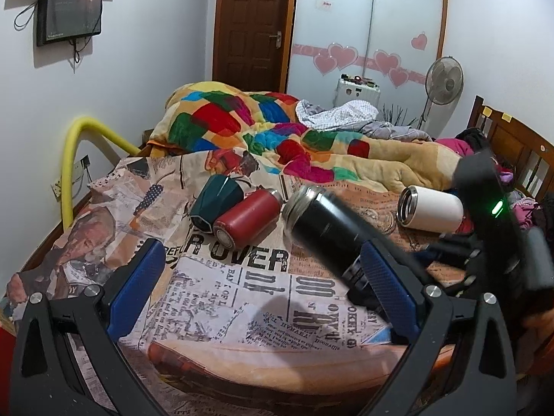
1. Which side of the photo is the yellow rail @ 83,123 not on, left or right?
Right
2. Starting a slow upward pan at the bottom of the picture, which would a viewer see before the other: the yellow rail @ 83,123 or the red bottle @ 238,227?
The red bottle
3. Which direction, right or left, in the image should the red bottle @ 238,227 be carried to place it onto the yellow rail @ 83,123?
Left
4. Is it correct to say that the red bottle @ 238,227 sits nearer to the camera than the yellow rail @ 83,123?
Yes
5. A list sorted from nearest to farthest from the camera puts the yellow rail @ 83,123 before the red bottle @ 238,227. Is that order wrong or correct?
Wrong
